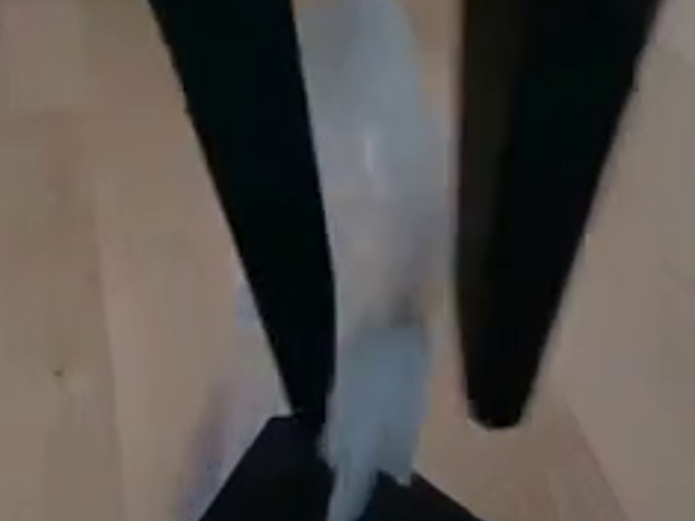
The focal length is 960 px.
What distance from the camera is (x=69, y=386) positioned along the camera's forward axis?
0.28 m

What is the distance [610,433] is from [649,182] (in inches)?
4.88

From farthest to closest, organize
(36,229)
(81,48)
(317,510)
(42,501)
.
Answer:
(81,48)
(36,229)
(42,501)
(317,510)

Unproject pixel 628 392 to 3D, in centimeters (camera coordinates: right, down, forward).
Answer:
(8.0, 3.8, 28.5)

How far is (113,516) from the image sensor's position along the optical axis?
0.805ft

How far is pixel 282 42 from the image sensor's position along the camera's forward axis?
8.1cm

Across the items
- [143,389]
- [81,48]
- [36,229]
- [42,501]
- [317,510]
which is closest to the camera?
[317,510]

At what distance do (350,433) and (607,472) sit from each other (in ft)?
0.59

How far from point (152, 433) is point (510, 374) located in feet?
0.64

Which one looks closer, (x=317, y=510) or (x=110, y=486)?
(x=317, y=510)

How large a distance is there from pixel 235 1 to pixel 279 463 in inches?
1.68

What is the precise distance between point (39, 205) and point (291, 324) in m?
0.28

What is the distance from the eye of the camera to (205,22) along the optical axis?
3.14 inches

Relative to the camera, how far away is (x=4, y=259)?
0.33m

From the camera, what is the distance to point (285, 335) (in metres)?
0.09

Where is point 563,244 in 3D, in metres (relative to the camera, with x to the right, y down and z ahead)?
(0.019, -0.001, 0.087)

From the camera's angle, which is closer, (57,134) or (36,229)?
(36,229)

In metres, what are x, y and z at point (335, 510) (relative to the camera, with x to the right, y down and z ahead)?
(-0.001, 0.021, 0.082)

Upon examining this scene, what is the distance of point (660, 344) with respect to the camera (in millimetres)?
301

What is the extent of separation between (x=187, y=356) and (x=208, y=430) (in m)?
0.03

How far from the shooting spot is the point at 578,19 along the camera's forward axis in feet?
0.27

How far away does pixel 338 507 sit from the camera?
0.08 m

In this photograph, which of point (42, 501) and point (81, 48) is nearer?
point (42, 501)
